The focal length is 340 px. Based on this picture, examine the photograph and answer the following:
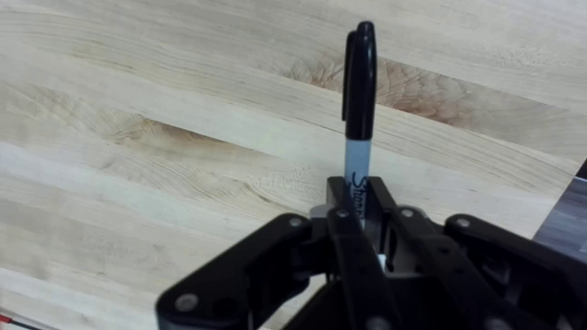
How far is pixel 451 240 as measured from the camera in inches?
4.03

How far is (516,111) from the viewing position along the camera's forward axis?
31.4 centimetres

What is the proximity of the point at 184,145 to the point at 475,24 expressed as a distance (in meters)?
0.310

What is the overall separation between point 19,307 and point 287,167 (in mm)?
501

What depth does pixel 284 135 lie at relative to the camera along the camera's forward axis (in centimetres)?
35.6

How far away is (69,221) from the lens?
444 millimetres

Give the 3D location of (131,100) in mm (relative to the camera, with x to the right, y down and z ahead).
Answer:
(-178, -71, 364)

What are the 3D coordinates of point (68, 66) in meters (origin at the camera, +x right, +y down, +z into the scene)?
(-0.243, -0.107, 0.360)

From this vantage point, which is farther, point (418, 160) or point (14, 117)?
point (14, 117)

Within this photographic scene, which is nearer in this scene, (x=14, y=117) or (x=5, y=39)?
(x=5, y=39)

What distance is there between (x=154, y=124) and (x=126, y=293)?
0.266m

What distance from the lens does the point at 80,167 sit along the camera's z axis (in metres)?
0.408

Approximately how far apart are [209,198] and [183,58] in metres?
0.159

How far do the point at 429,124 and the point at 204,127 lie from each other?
0.232 meters

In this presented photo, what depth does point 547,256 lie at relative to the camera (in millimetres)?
102

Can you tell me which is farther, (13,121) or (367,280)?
(13,121)

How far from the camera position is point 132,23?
1.092ft

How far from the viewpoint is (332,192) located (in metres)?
0.154

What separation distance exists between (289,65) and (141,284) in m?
0.364

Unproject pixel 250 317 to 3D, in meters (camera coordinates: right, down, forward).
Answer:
(-0.012, 0.041, 0.090)

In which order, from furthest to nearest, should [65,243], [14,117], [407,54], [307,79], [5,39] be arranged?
[65,243]
[14,117]
[5,39]
[307,79]
[407,54]

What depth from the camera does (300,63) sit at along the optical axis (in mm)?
325

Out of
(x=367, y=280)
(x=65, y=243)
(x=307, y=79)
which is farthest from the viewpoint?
(x=65, y=243)
